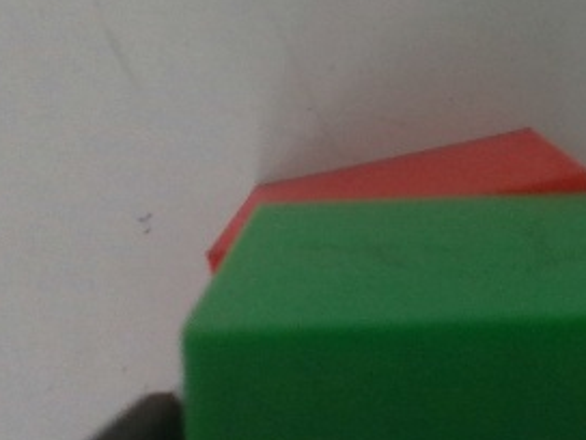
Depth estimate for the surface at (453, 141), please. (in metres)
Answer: Roughly 0.171 m
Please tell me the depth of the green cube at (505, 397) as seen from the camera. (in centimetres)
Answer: Roughly 9.0 cm
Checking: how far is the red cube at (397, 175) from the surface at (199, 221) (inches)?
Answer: Roughly 1.4 in
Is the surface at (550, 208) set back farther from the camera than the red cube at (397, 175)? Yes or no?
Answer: No
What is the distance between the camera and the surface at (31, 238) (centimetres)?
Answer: Roughly 17.9 cm
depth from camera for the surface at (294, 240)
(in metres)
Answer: Roughly 0.128 m
